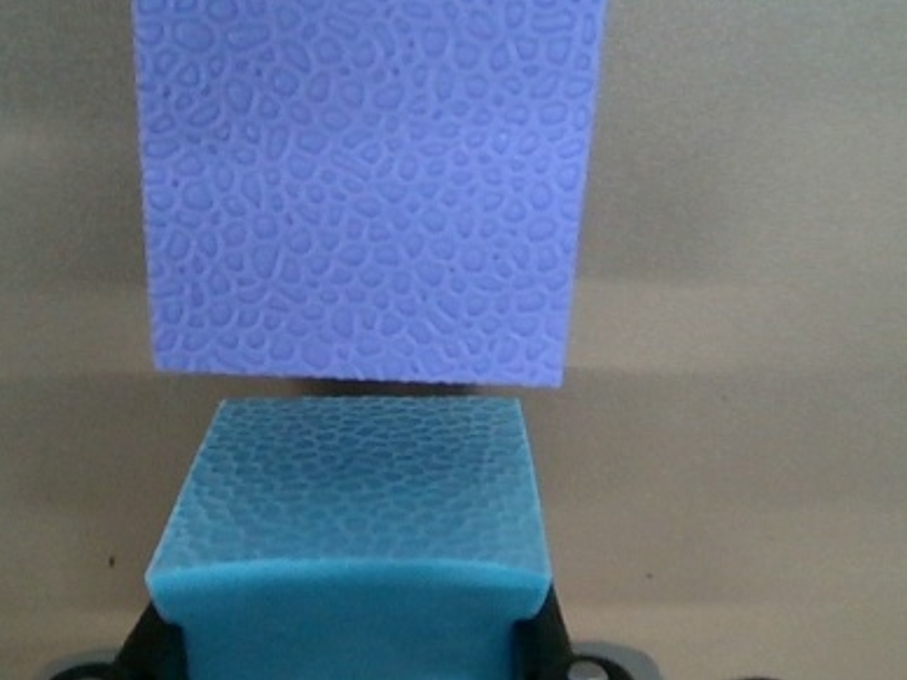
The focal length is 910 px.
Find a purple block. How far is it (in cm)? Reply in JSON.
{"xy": [358, 190], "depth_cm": 11.9}
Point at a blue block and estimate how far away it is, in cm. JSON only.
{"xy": [347, 526], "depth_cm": 14.0}
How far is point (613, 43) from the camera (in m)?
0.171
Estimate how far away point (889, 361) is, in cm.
19.5
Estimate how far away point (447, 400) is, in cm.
17.7
